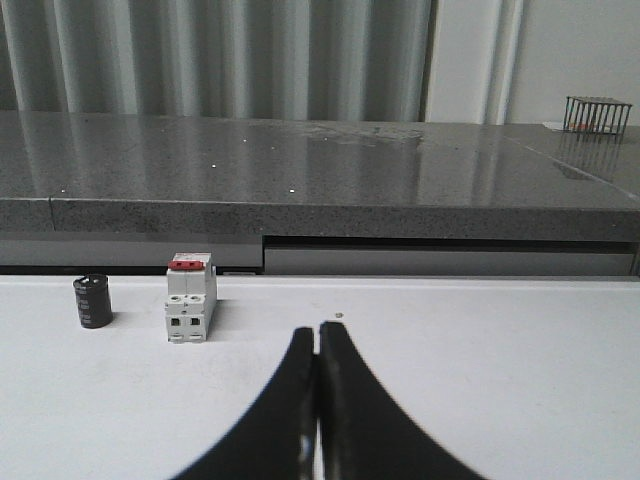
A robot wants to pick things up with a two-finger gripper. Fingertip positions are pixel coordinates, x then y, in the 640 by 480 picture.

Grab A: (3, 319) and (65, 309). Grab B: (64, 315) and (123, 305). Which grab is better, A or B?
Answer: B

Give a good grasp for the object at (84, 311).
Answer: [[64, 313], [122, 302]]

